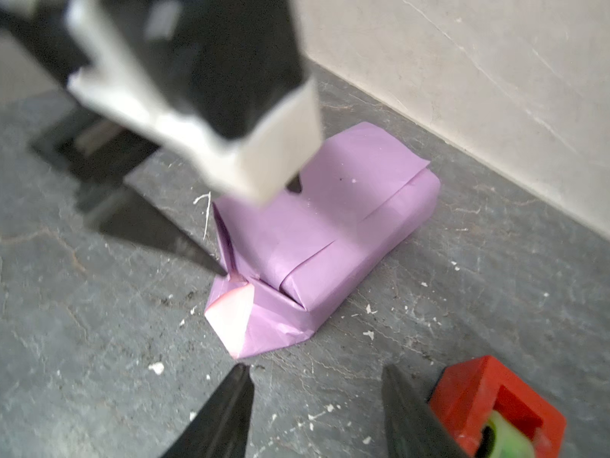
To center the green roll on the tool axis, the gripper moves twelve centimetres to the right and ten centimetres down.
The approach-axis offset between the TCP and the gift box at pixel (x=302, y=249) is twelve centimetres.
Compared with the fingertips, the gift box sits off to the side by one centimetre to the left.
